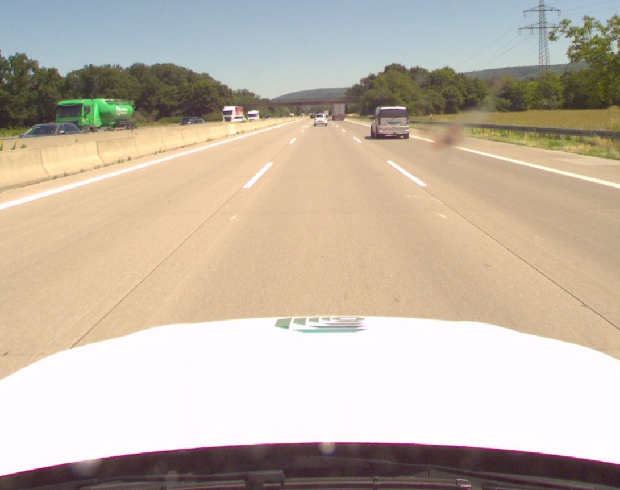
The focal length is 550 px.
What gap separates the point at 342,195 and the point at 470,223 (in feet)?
10.8

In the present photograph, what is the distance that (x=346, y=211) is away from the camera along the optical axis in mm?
8661

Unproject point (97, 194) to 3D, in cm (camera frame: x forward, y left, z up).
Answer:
(1116, 426, 103)

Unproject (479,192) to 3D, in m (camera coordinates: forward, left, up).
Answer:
(10.46, -3.19, 0.99)

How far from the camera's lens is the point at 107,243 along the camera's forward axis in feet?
22.5

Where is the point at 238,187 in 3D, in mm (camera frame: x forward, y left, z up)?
(11790, 1515, 1223)

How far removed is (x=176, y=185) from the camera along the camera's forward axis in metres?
12.4

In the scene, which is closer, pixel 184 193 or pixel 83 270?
pixel 83 270

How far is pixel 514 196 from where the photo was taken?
9.91m

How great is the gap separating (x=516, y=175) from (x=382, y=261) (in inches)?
338

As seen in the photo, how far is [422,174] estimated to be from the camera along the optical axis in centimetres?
1351

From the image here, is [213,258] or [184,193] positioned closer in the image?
[213,258]

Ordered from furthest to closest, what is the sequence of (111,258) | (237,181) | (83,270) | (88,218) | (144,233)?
(237,181), (88,218), (144,233), (111,258), (83,270)

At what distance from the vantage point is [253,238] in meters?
7.01

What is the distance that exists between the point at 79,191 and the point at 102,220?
3768 millimetres

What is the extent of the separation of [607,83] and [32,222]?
3198 centimetres

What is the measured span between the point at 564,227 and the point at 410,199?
9.72 feet

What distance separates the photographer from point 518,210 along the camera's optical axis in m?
8.58

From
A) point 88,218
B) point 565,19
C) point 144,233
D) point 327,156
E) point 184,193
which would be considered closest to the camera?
point 144,233

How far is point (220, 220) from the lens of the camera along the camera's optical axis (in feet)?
26.6

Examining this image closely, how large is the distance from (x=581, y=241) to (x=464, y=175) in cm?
671

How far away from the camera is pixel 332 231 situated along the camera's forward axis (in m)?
7.33

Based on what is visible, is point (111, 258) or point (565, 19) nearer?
point (111, 258)
